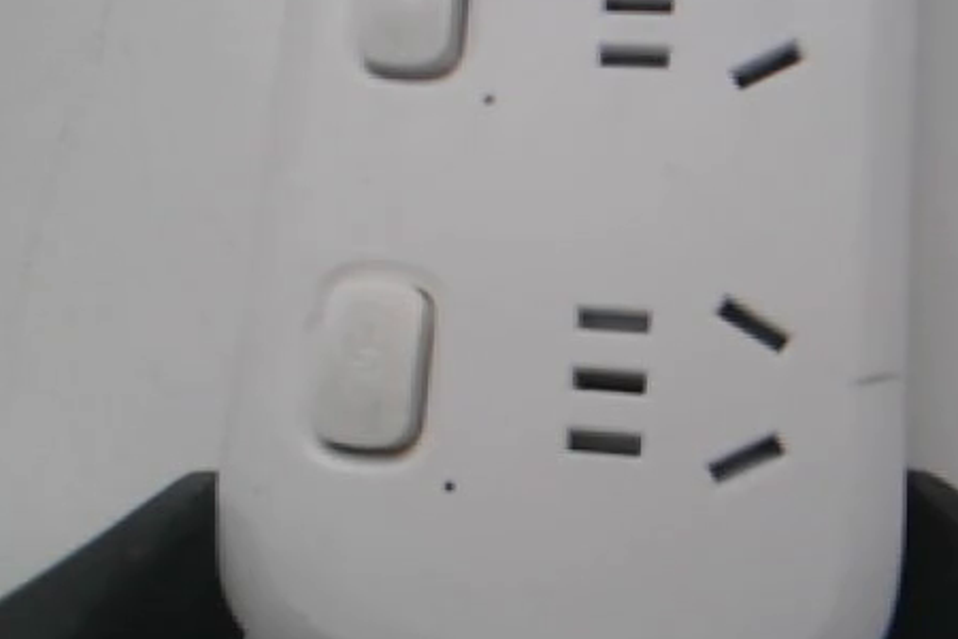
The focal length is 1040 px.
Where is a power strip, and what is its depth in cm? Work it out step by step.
Location: (567, 433)
Edge pixels: (265, 274), (903, 288)
Span in pixels = √((903 - 265)² + (288 - 274)²) = 638 px
Real span ≈ 6.7 cm
Depth = focal length × real span / span in pixels = 1040 × 6.7 / 638 = 10.9 cm
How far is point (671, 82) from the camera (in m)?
0.113
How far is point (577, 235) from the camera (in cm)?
11.0
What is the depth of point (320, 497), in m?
0.106
